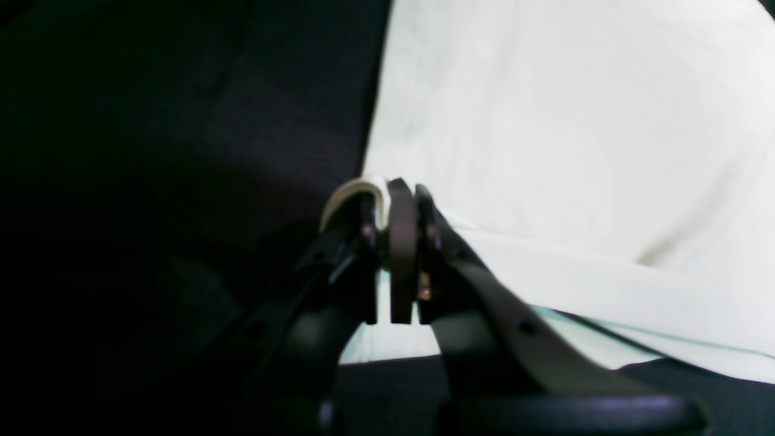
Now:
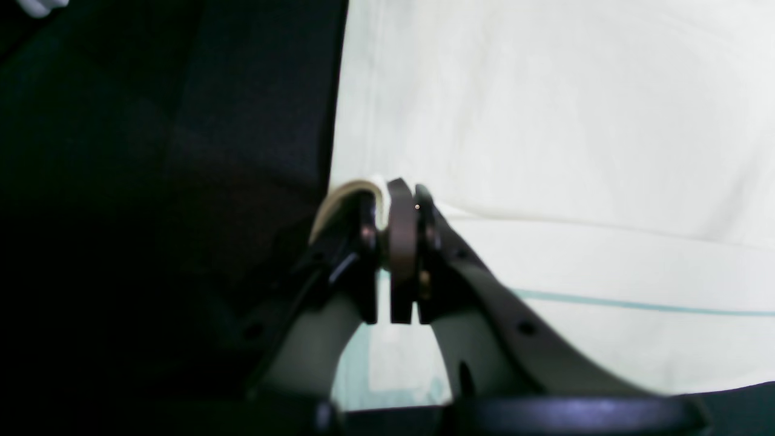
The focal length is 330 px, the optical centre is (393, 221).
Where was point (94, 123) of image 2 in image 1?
[160, 44]
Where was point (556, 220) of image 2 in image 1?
[564, 188]
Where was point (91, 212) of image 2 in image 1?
[148, 124]
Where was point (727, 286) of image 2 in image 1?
[706, 265]
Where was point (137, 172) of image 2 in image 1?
[196, 93]
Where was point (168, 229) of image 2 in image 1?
[218, 148]
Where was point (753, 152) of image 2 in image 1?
[730, 154]
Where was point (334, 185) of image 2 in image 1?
[374, 130]
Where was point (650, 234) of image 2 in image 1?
[643, 211]
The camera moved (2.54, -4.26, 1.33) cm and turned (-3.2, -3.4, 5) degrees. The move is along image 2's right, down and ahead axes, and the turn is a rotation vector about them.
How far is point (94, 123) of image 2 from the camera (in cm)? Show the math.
Same point in image 1: (160, 44)
Lens distortion: small
Without the rotation = (160, 44) rotated by (3.2, 3.4, -5) degrees = (167, 48)
Parallax in y = 48 − 123 = -75 px
Pixels from centre = 48 − 221 = -173 px
Depth = (focal length × move down − pixels from centre × move ahead) ÷ parallax = (330 × (-4.26) − (-173) × 1.33) ÷ (-75) = (-1405.8 − (-230.09)) ÷ (-75) = -1175.71 ÷ (-75) = 15.7 cm
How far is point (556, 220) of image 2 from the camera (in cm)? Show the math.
Same point in image 1: (564, 188)
Lens distortion: small
Without the rotation = (564, 188) rotated by (3.2, 3.4, -5) degrees = (587, 152)
Parallax in y = 152 − 220 = -68 px
Pixels from centre = 152 − 221 = -69 px
Depth = (focal length × move down − pixels from centre × move ahead) ÷ parallax = (330 × (-4.26) − (-69) × 1.33) ÷ (-68) = (-1405.8 − (-91.77)) ÷ (-68) = -1314.03 ÷ (-68) = 19.3 cm
